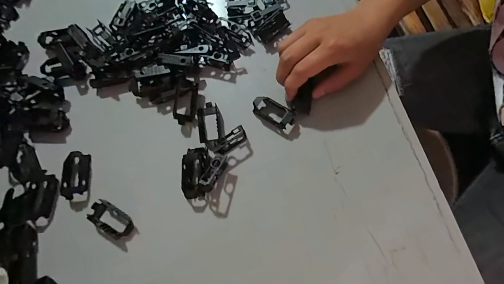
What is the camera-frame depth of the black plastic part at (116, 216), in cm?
29.8
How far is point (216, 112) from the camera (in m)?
0.323
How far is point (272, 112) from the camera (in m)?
0.315
